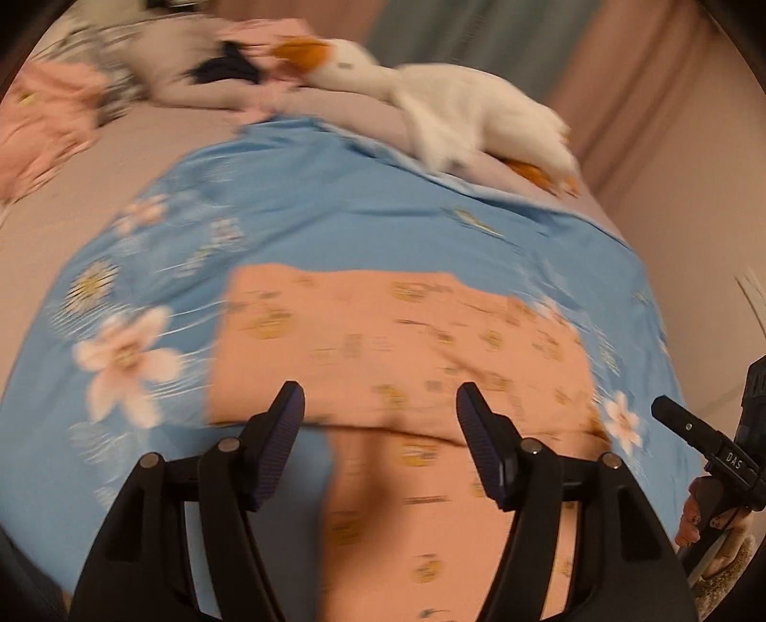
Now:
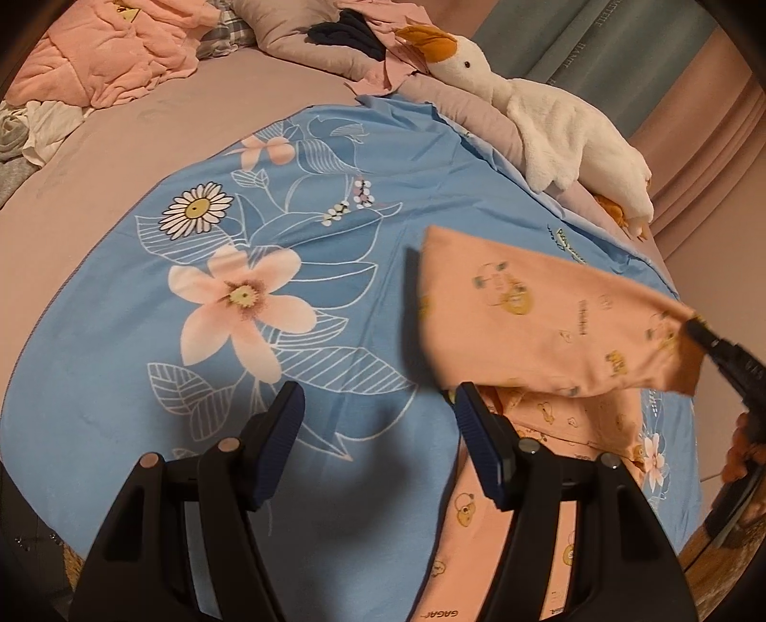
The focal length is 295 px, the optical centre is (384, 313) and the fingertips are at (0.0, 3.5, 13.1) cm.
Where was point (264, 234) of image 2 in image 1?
[145, 295]
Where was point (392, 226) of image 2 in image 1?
[253, 257]
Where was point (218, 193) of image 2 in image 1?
[108, 266]
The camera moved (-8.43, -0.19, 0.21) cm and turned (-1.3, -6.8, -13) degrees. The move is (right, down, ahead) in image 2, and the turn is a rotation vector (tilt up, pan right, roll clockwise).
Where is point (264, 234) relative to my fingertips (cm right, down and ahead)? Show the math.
Same point in image 1: (145, 295)
Lens distortion: too large to triangulate
Depth by eye ≈ 20.9 cm
Right of the camera ≈ -9.2 cm
Down from the camera ≈ -6.1 cm
Offset = (right, down, depth) − fingertips = (-9.2, -6.1, 20.9) − (0.0, 3.5, 13.1) = (-9.2, -9.6, 7.8) cm
Between the fingers? no
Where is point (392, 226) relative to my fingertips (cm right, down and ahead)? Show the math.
Same point in image 1: (253, 257)
Lens distortion: too large to triangulate
Depth by eye ≈ 26.6 cm
Right of the camera ≈ 0.8 cm
Down from the camera ≈ -8.1 cm
Offset = (right, down, depth) − fingertips = (0.8, -8.1, 26.6) − (0.0, 3.5, 13.1) = (0.8, -11.6, 13.5) cm
Between the fingers? no
